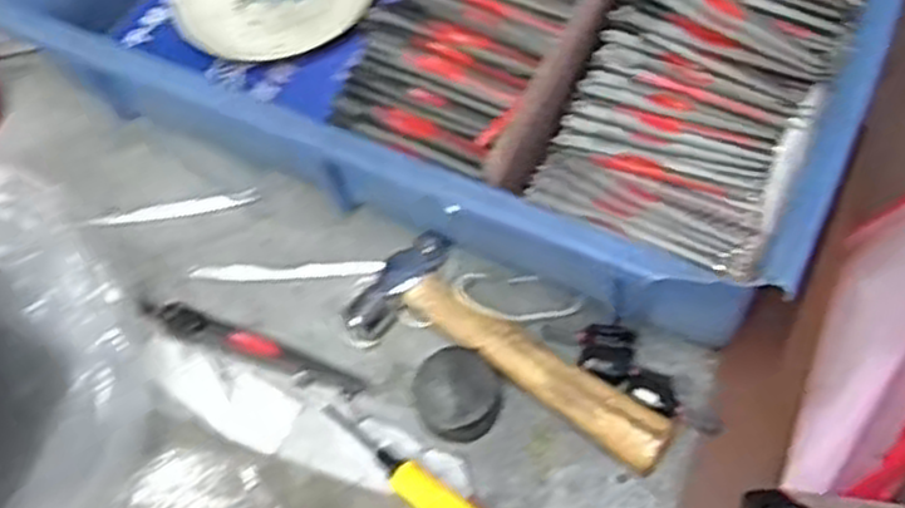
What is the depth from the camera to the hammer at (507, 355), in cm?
43.3
